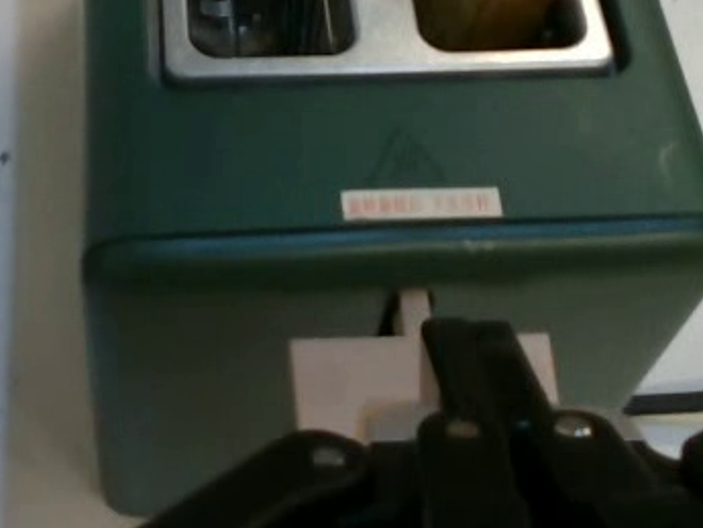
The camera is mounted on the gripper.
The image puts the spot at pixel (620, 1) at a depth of 0.268 metres.
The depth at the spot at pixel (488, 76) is 0.254 metres.
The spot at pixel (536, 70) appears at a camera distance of 0.255 metres.
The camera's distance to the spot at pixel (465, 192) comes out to 0.240 metres.
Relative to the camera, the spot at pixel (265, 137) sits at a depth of 0.241 metres.
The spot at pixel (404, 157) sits 0.242 metres from the camera.
